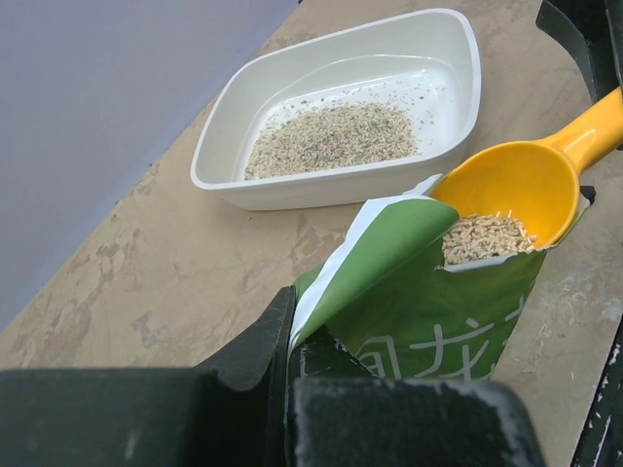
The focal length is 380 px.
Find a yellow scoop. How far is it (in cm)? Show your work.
Pixel: (516, 180)
Edge pixels: (525, 141), (565, 230)
Span in the image = √((565 − 525)² + (230 − 141)²) = 98 px
True span ≈ 4.8 cm
Distance = focal length × true span / span in the image = 380 × 4.8 / 98 = 18.6 cm
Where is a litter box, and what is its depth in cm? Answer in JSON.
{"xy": [331, 187], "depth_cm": 42.2}
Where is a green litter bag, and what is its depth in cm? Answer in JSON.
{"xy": [438, 311], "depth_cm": 14.9}
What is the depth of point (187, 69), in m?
0.72
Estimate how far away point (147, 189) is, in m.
0.66
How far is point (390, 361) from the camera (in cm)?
15.1
